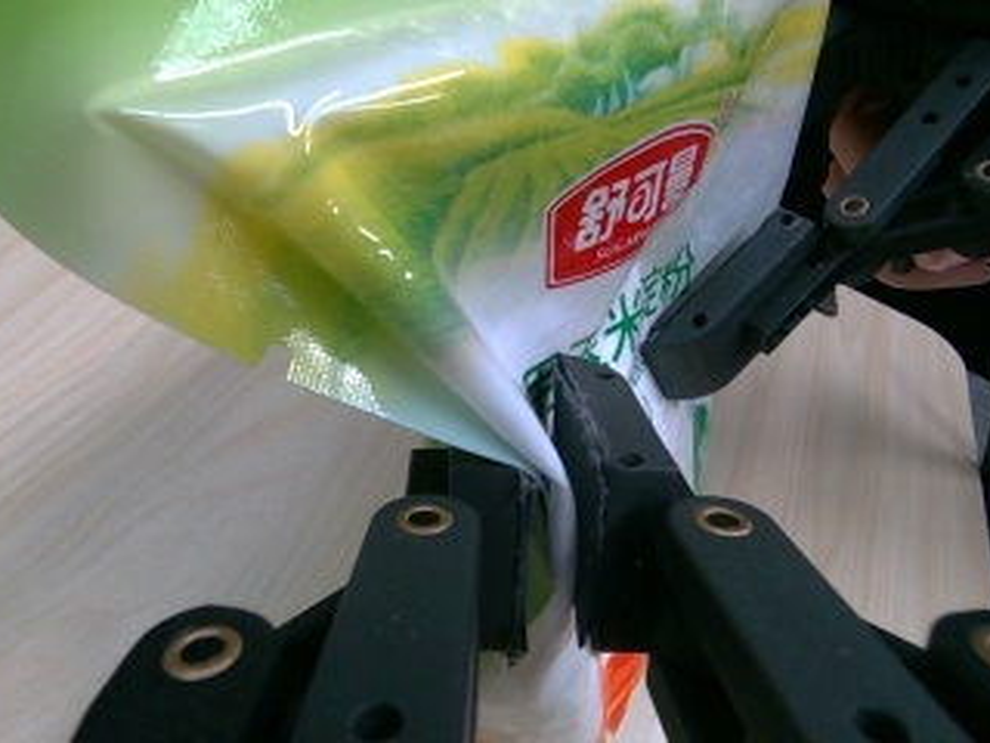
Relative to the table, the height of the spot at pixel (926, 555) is 0 mm.
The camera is 179 mm above the table.
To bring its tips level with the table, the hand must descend 95 mm.
